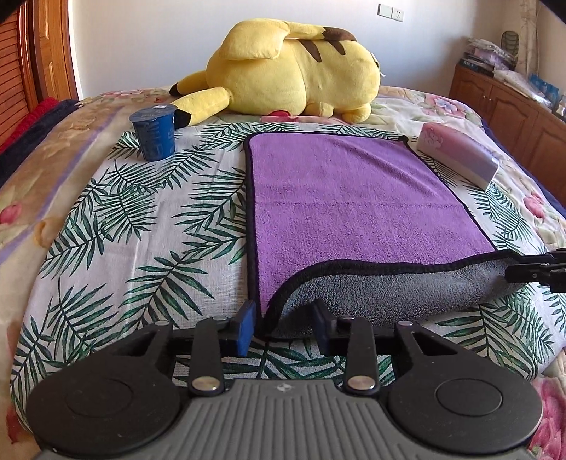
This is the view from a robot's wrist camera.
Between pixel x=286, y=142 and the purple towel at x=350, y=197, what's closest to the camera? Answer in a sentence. When pixel x=286, y=142 and the purple towel at x=350, y=197 are compared by distance to the camera, the closer is the purple towel at x=350, y=197.
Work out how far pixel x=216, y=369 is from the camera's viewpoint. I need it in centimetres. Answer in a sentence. The z-distance from the camera to pixel x=216, y=369 is 6.5 cm.
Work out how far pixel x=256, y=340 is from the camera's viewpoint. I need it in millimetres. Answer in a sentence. The camera is separated from pixel x=256, y=340 by 167 mm.
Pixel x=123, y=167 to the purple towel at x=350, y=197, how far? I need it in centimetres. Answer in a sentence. In the real scene, pixel x=123, y=167 and the purple towel at x=350, y=197 are separated by 29.9 cm, point to point.
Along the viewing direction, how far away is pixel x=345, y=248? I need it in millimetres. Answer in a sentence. Seen from the camera, pixel x=345, y=248 lies at a depth of 227 mm.
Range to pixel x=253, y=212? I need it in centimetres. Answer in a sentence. Relative to the camera, pixel x=253, y=212 sits at a depth of 24.4 cm.
